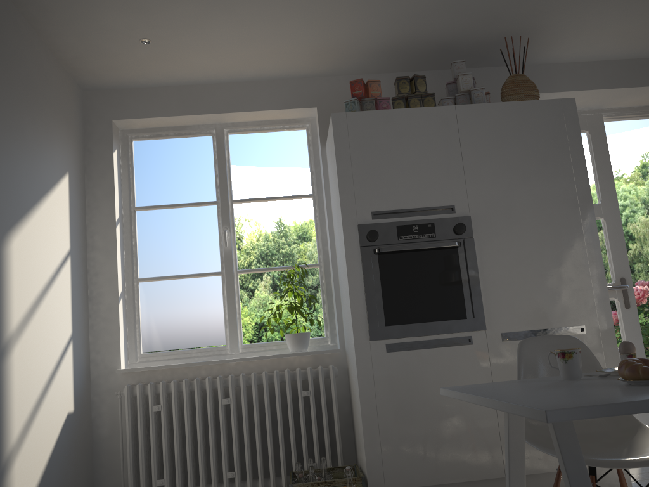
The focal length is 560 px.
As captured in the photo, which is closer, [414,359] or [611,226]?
[414,359]

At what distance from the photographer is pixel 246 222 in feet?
39.9

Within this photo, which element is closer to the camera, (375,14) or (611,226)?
(375,14)

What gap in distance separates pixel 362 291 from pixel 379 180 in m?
0.61

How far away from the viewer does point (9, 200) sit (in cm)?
245

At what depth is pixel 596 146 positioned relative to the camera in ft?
13.1

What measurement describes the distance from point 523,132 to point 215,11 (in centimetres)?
176

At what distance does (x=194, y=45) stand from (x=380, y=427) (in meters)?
2.30

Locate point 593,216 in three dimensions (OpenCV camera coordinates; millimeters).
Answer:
(1459, -265, 3045)

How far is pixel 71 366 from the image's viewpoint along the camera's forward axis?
3.00 m

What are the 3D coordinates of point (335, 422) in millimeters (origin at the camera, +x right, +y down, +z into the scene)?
(62, 877, 3150)

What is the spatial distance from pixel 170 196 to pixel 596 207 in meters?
2.92

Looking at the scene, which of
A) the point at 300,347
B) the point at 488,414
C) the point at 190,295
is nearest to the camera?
the point at 488,414

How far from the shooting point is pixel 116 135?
11.8ft

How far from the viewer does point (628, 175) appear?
40.5 feet

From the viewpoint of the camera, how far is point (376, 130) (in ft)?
10.0

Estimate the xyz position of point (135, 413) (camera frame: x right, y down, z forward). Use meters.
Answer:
(-1.08, 0.85, 3.20)

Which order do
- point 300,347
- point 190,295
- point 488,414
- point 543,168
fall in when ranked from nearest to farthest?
1. point 488,414
2. point 543,168
3. point 300,347
4. point 190,295

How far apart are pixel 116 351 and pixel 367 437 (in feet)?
5.10

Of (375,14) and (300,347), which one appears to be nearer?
(375,14)

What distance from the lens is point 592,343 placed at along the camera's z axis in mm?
2932

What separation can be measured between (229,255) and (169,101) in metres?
1.04

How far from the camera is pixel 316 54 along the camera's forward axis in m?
3.35
